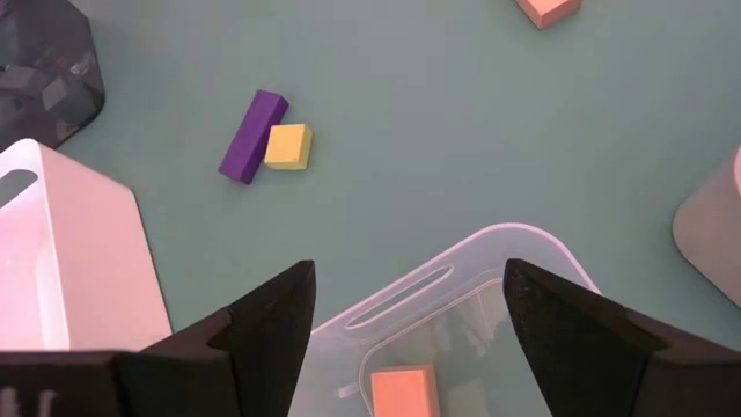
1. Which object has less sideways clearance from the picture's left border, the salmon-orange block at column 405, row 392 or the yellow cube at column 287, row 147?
the yellow cube
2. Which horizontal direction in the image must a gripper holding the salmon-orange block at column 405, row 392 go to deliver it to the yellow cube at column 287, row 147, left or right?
left
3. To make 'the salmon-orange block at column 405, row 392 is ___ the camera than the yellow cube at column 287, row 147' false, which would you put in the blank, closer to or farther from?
farther from
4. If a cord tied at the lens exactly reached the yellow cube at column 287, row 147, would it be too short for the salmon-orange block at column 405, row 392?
no
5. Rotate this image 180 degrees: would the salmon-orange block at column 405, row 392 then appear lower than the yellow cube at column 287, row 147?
no
